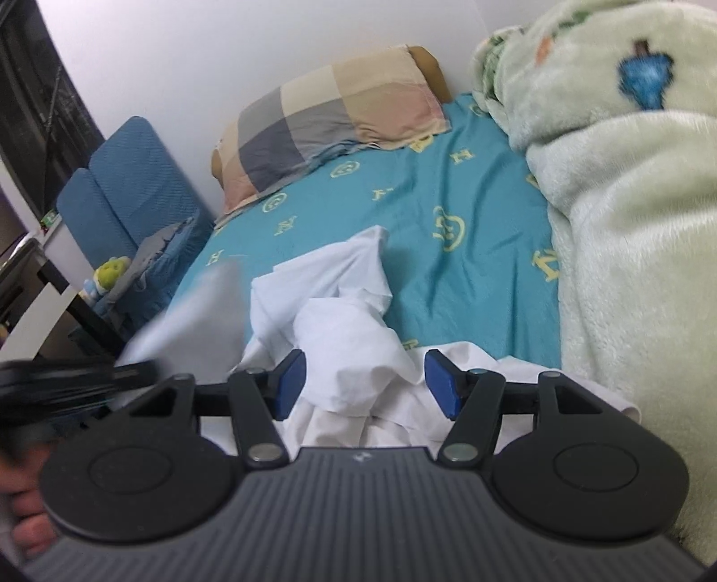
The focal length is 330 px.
Prompt: Depth-wise, how much farther is pixel (141, 160) than pixel (454, 185)?
Response: 21.8 inches.

Prompt: How long would a straight line from pixel (141, 160) to pixel (454, 185) be?
Response: 47.9 inches.

Prompt: Please tell me whether pixel (395, 471) or pixel (459, 111) is farther from the camera.
Response: Pixel (459, 111).

Prompt: Is pixel (477, 81) further back in the scene than pixel (242, 165)?
Response: No.

Prompt: Next, the distance between pixel (237, 4) and pixel (242, 165).
Response: 24.9 inches.

Prompt: please estimate depth for pixel (237, 4)
Response: 31.3 inches.

Prompt: Estimate the true distance between pixel (395, 471) and pixel (459, 111).
Response: 34.7 inches.

